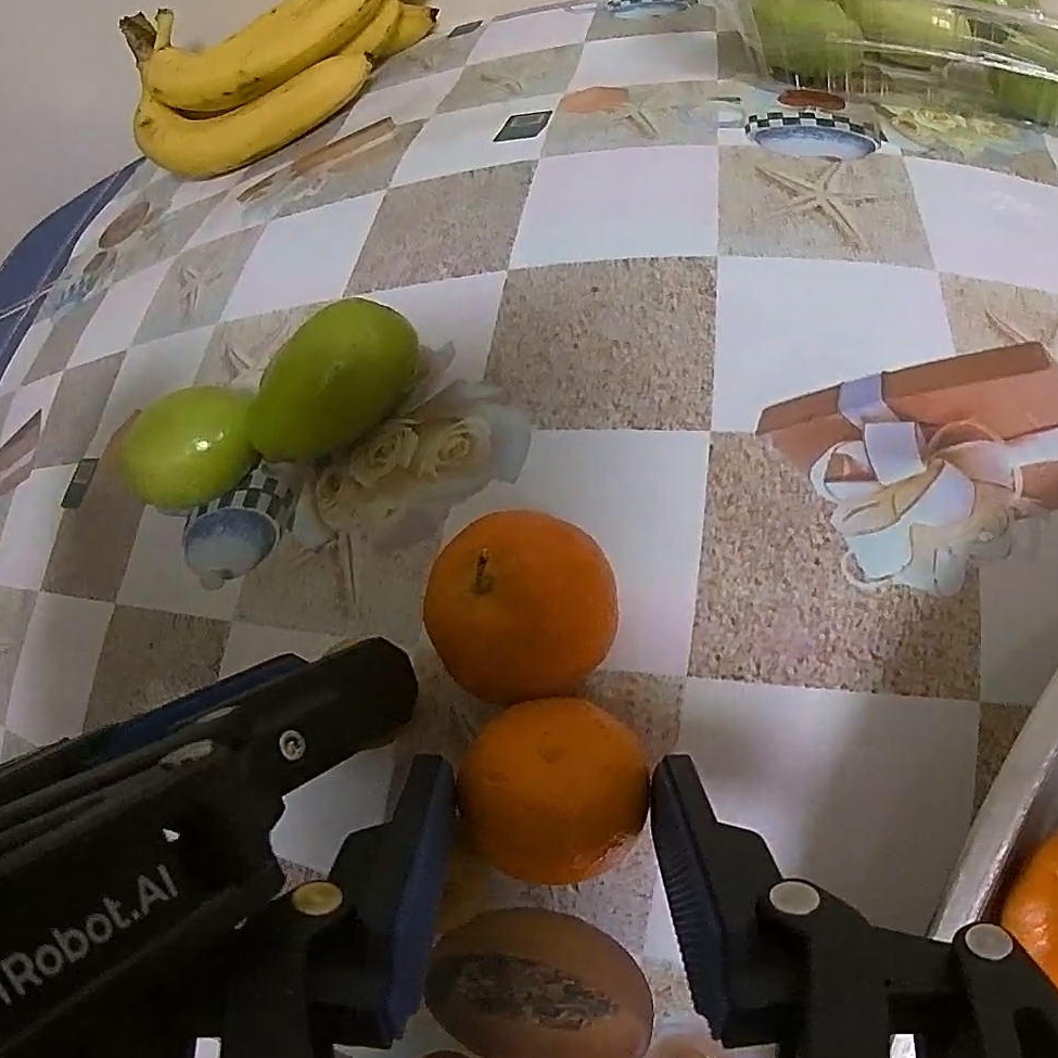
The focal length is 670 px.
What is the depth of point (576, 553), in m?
0.126
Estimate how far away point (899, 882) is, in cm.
11.2
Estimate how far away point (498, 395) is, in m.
0.178
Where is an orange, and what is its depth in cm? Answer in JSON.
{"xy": [551, 780], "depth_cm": 11.0}
